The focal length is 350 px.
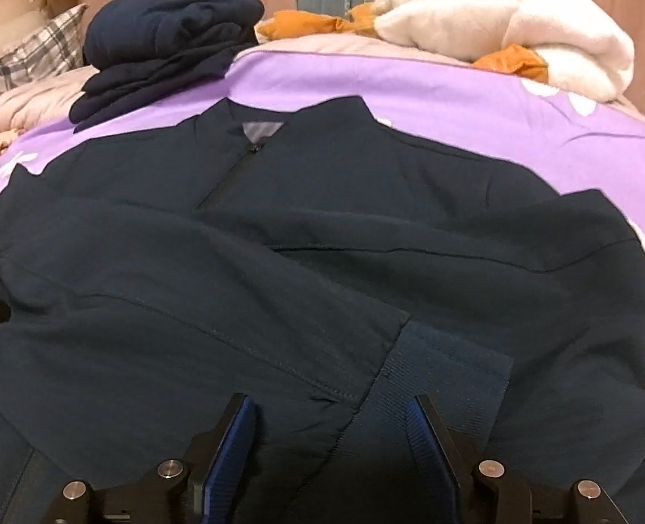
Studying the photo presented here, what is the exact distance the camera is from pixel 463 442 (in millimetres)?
78

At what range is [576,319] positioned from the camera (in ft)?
0.37

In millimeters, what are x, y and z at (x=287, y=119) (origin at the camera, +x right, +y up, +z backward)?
(-36, 145, -333)

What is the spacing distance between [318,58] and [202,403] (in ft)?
1.52

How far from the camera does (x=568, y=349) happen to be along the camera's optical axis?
0.348 feet

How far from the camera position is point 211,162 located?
0.882ft

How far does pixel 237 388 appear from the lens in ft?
0.38

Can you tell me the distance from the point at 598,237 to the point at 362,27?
24.35 inches

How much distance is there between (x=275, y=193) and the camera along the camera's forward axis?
0.22 metres

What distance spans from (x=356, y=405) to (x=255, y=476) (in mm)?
42

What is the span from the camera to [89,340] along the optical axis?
0.419 feet

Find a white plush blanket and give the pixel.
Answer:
(505, 23)

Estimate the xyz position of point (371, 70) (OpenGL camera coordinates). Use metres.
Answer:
(0.062, 0.262, -0.420)

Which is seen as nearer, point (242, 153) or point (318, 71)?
point (242, 153)

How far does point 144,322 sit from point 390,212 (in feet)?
0.48

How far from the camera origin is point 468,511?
0.06 meters

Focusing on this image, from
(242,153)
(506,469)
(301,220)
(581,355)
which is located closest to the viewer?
(506,469)

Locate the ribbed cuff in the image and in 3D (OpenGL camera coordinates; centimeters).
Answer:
(443,368), at (4.2, -3.6, -11.3)

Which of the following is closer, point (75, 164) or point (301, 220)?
point (301, 220)
